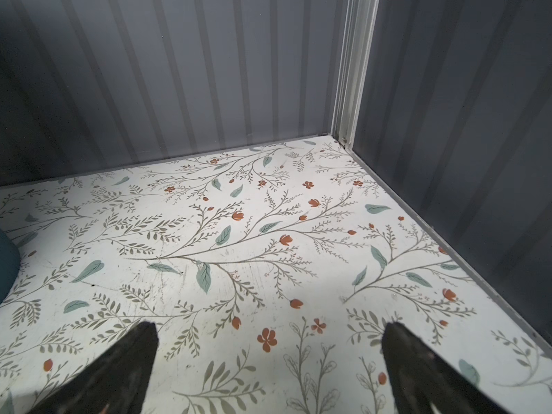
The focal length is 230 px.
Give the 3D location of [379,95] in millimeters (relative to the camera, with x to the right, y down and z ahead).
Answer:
(174, -178, 394)

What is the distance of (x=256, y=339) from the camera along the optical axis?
0.652 feet

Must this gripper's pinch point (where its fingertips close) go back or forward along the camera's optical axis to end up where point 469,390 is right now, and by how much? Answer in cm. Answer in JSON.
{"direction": "back", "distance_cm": 3.2}

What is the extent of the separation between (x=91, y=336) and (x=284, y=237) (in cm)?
20.2

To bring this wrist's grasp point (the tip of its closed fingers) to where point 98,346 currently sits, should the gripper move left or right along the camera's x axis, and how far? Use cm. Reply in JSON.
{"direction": "left", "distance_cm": 14.9}

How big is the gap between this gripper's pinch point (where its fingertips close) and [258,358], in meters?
0.115

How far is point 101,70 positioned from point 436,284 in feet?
1.689

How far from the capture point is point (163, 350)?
0.194 meters

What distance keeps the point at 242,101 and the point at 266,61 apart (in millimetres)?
76

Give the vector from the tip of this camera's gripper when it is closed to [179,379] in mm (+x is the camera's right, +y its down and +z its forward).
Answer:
(-71, 76, 84)

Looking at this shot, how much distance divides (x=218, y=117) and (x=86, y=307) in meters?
0.338

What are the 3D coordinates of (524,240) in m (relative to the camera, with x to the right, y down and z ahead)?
(0.244, 0.031, 0.235)

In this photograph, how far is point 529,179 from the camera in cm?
22.1

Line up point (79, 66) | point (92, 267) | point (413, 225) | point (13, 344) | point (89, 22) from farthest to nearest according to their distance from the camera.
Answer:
point (79, 66)
point (89, 22)
point (413, 225)
point (92, 267)
point (13, 344)

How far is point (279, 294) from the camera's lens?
22.8 cm

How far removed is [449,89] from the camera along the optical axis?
10.89 inches

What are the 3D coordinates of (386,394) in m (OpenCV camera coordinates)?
(0.079, 0.126, 0.171)

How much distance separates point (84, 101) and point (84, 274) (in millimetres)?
276

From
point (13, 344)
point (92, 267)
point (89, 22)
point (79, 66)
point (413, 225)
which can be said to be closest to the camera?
point (13, 344)

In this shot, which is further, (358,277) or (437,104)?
(437,104)

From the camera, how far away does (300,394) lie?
172 millimetres

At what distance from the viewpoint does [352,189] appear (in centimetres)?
34.1

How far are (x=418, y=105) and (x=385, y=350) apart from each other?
33.3 centimetres

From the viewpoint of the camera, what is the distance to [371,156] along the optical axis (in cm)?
45.1

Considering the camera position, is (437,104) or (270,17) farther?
(270,17)

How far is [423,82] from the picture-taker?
30.8 cm

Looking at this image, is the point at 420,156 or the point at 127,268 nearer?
the point at 127,268
